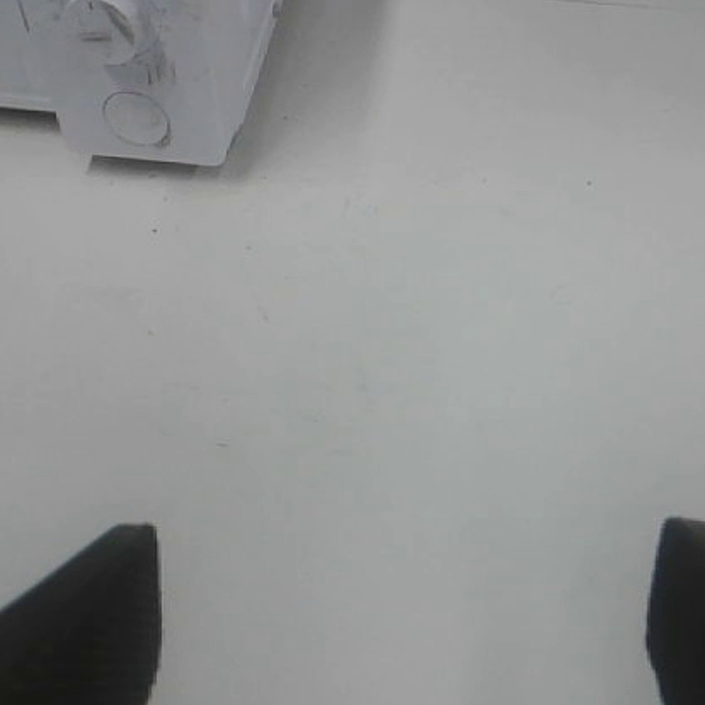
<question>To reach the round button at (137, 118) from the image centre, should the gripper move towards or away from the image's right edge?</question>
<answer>away from</answer>
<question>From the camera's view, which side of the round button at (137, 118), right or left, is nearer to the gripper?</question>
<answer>right</answer>
